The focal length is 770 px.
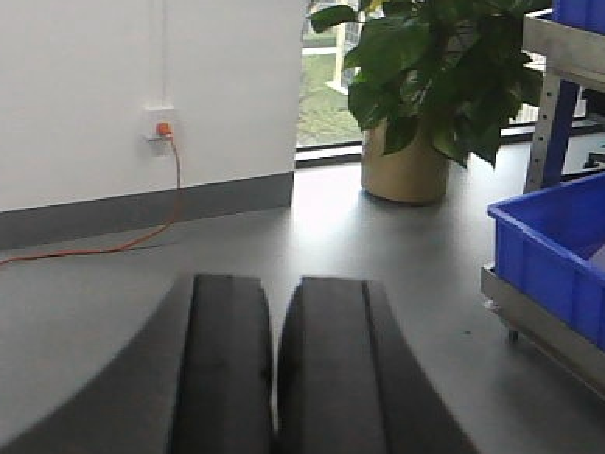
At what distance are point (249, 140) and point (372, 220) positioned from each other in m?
0.437

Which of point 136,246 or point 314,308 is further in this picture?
point 136,246

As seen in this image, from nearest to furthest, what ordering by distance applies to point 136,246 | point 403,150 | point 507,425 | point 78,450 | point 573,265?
1. point 78,450
2. point 573,265
3. point 507,425
4. point 136,246
5. point 403,150

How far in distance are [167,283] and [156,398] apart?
184.7cm

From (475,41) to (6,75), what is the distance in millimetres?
1256

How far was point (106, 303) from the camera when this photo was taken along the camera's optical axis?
5.889 ft

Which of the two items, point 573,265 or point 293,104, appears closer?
point 573,265

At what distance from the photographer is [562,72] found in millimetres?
1387

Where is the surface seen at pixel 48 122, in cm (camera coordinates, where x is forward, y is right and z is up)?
(191.5, -64.6, 26.7)

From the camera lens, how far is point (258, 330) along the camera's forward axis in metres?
0.101

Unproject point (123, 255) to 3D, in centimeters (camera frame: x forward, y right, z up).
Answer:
(199.9, -46.7, -7.6)

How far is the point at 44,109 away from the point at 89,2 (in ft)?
0.965

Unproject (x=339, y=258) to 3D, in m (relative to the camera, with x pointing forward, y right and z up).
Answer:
(2.077, 0.100, -0.084)

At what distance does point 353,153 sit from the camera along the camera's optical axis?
2698mm

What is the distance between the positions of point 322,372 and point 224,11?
6.669ft

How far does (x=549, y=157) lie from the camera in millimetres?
1634

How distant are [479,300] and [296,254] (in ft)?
1.580

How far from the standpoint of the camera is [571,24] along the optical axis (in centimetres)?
134.7

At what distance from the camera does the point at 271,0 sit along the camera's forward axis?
2071 mm

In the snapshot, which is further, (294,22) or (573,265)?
(294,22)

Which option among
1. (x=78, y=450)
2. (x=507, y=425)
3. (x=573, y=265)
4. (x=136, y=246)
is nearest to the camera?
(x=78, y=450)

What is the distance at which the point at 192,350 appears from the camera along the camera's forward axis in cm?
9.3

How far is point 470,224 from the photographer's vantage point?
2320 millimetres
